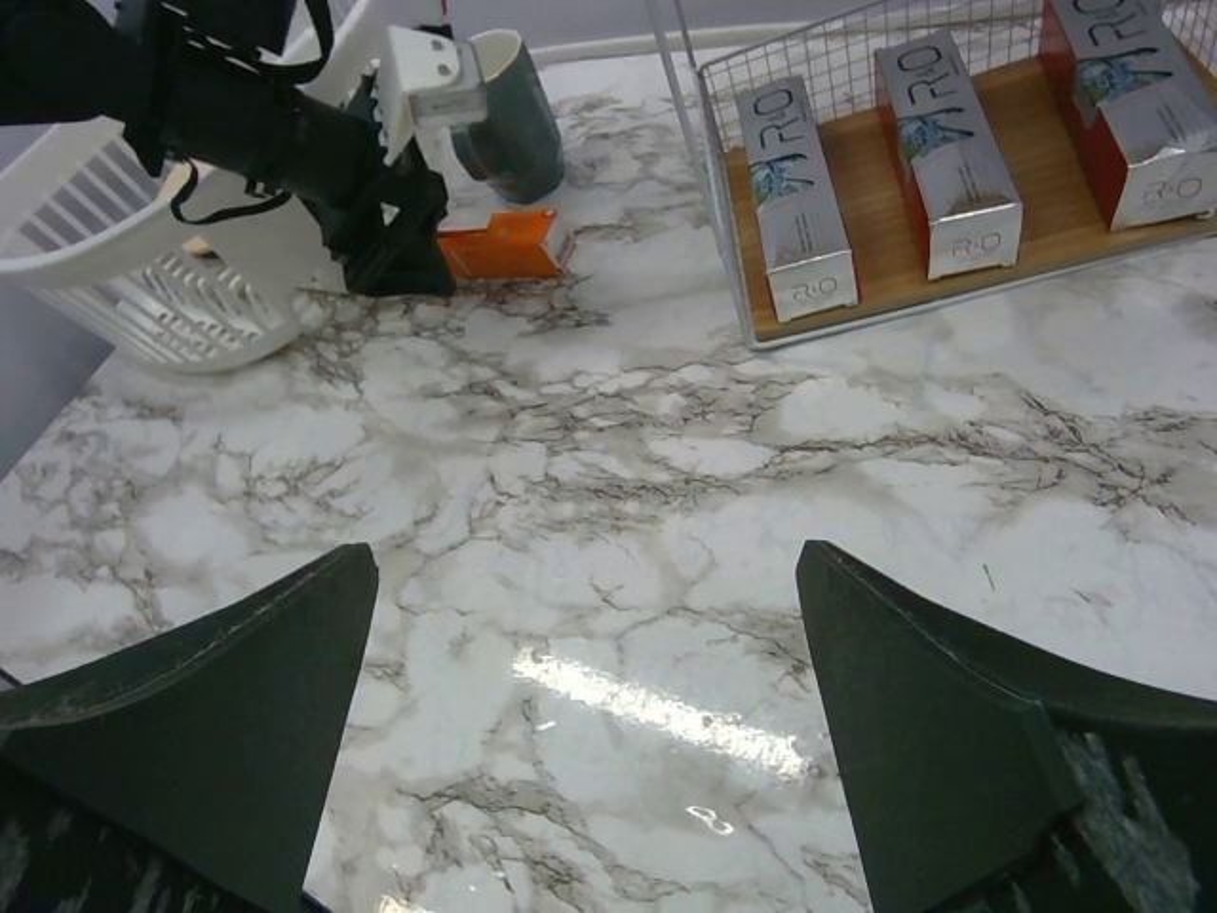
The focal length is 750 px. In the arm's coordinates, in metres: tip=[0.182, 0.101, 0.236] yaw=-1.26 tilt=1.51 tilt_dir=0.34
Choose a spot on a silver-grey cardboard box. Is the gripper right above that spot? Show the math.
Silver-grey cardboard box: pixel (944, 141)
Where the gripper would land: (780, 797)
Offset right in the image ≈ 0.149 m
Offset up in the image ≈ 0.324 m
Image right, in the arm's axes = (cos(yaw), sin(yaw)) = (cos(-1.26), sin(-1.26)) = (0.306, -0.952)
Image up, in the arm's axes = (-sin(yaw), cos(yaw)) = (0.952, 0.306)
Move = offset right × image right + offset up × image up = 0.149 × (0.306, -0.952) + 0.324 × (0.952, 0.306) = (0.354, -0.043) m
Target = tip + move = (0.182, 0.101) + (0.354, -0.043) = (0.536, 0.058) m
Distance to move = √(0.354² + (-0.043)²) = 0.357 m
Lined up (within 0.02 m)? 0.357 ≥ 0.02, so no
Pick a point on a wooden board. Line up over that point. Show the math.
Wooden board: pixel (1067, 236)
Where the gripper would land: (780, 797)
Offset right in the image ≈ 0.200 m
Offset up in the image ≈ 0.271 m
Image right, in the arm's axes = (cos(yaw), sin(yaw)) = (cos(-1.26), sin(-1.26)) = (0.306, -0.952)
Image up, in the arm's axes = (-sin(yaw), cos(yaw)) = (0.952, 0.306)
Move = offset right × image right + offset up × image up = 0.200 × (0.306, -0.952) + 0.271 × (0.952, 0.306) = (0.319, -0.107) m
Target = tip + move = (0.182, 0.101) + (0.319, -0.107) = (0.501, -0.006) m
Distance to move = √(0.319² + (-0.107)²) = 0.336 m
Lined up already (within 0.02 m)? 0.336 ≥ 0.02, so no
